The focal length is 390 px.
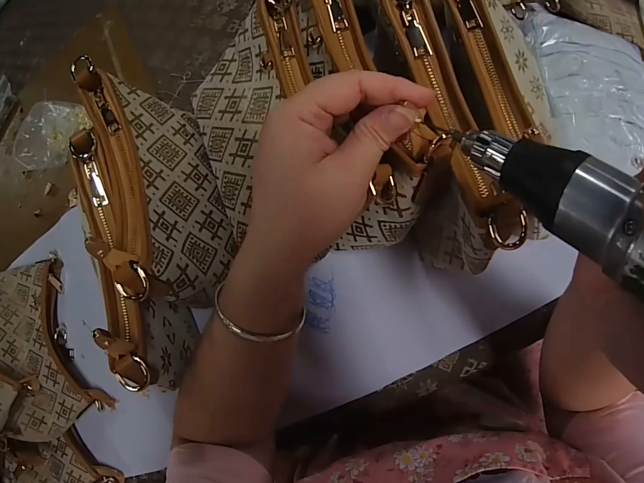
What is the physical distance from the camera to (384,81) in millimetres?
176

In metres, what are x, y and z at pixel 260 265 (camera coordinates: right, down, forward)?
(-0.032, 0.012, 0.202)

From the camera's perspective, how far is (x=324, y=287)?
14.22 inches

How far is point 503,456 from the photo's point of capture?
0.693 feet

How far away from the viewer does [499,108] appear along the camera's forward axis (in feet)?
0.772

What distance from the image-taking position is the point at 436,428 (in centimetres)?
36.3

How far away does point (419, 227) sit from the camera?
0.320m

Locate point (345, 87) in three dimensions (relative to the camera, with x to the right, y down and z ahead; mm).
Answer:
(10, -74, 176)

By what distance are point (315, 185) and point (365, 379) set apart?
0.749ft

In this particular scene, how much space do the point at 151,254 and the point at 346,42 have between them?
201 mm

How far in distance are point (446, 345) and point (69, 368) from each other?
42.9cm

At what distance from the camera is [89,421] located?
15.00 inches

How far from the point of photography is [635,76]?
0.940ft

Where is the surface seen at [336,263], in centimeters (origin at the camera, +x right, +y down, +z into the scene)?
(1.4, 2.0, 36.1)

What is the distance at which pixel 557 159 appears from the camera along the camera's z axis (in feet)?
0.401
